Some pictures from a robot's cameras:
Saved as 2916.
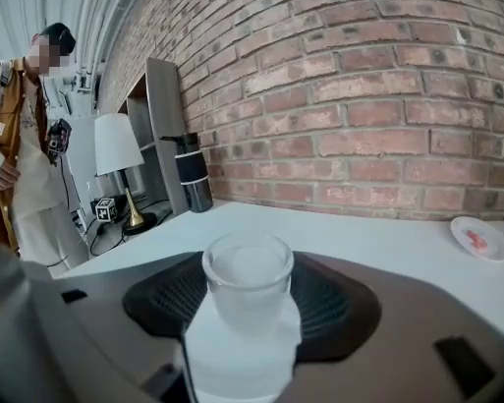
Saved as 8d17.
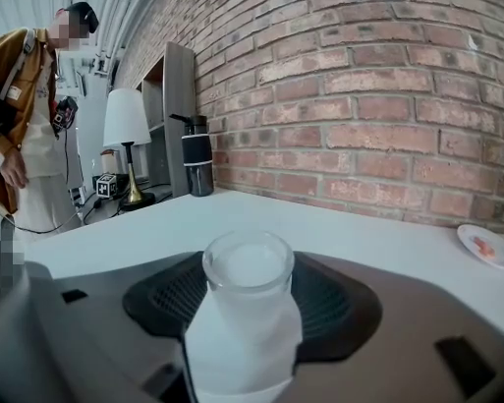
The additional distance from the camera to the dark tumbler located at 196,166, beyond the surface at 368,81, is 22.0 cm.
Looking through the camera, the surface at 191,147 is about 39.4 cm away.
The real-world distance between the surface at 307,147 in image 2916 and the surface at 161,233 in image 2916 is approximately 43.4 cm.
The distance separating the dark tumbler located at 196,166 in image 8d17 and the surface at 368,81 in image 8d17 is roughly 47.7 cm.
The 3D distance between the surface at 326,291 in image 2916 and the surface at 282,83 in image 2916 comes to 38.5 cm.
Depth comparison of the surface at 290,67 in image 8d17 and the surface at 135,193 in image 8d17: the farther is the surface at 135,193 in image 8d17.
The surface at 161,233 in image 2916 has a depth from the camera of 36.7 cm.
